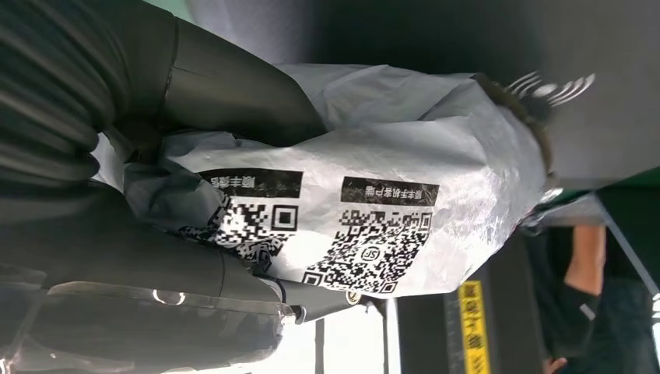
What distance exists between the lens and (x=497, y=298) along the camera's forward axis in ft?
1.126

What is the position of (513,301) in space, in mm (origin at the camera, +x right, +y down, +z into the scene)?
(190, 113, 343)

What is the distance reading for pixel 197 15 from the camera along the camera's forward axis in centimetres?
17.0

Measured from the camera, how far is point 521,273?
351 mm

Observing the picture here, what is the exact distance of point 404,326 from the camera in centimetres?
33.7

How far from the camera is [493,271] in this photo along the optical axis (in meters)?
0.351

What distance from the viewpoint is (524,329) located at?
0.334 metres

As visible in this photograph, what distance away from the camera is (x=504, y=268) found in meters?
0.352

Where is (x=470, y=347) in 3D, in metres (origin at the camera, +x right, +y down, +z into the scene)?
(0.140, 0.155, 0.329)

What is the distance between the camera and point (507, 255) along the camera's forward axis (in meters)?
0.356

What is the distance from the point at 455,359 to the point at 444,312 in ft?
0.144

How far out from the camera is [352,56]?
0.645 feet

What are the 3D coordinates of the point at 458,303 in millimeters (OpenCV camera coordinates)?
(132, 115, 342)
